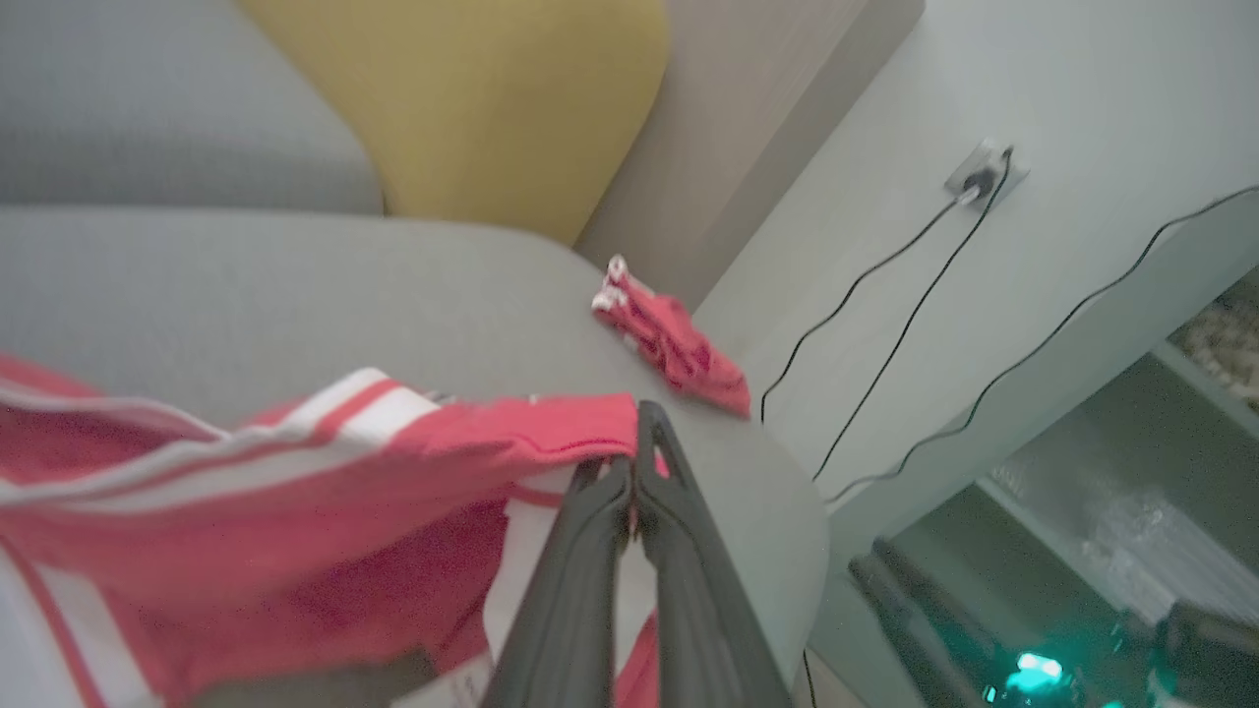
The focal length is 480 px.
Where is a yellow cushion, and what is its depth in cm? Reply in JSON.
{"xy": [492, 91], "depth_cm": 55.6}
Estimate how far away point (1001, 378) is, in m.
0.803
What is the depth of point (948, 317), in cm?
84.3
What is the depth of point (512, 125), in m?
0.588
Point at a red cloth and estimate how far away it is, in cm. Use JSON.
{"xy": [649, 318], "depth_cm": 45.7}
